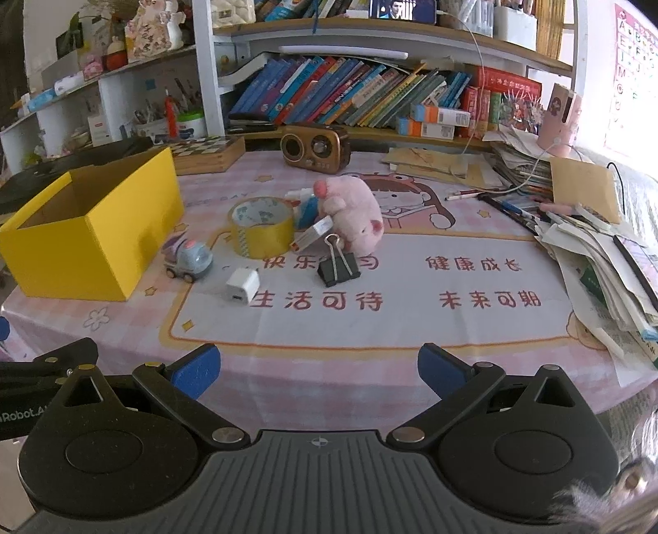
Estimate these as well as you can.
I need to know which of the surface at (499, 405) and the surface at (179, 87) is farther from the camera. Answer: surface at (179, 87)
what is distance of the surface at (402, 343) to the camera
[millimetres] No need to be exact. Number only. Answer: 269
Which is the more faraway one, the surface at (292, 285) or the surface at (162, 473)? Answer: surface at (292, 285)
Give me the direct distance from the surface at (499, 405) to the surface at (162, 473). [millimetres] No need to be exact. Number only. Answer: 87
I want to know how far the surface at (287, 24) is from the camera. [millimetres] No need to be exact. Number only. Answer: 523
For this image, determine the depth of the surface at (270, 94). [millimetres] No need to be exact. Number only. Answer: 698
